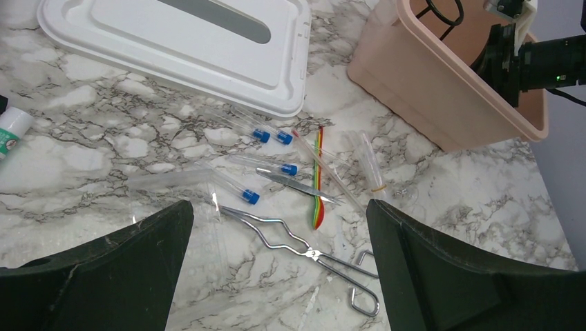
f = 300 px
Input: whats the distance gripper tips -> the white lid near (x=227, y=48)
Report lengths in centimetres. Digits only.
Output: 28.5
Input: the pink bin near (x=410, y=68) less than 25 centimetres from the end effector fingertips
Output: no
